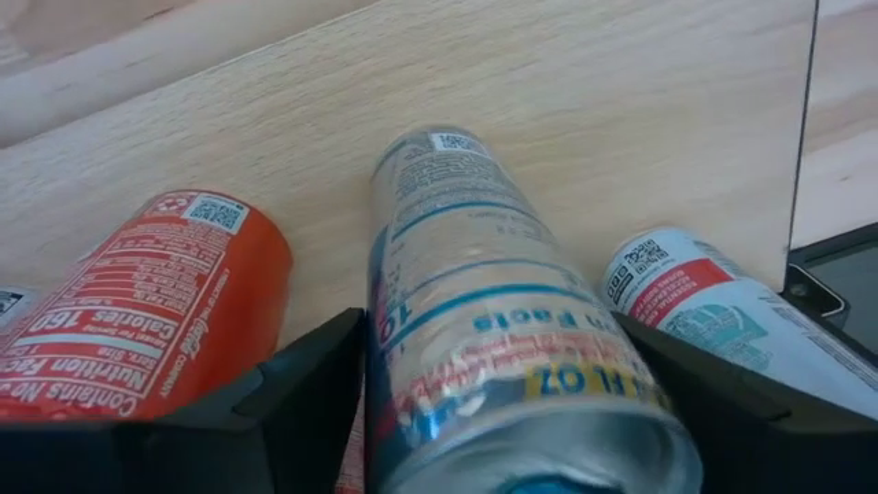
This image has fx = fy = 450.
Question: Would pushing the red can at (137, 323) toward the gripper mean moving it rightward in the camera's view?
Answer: Yes

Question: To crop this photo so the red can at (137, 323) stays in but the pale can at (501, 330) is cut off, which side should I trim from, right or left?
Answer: Right

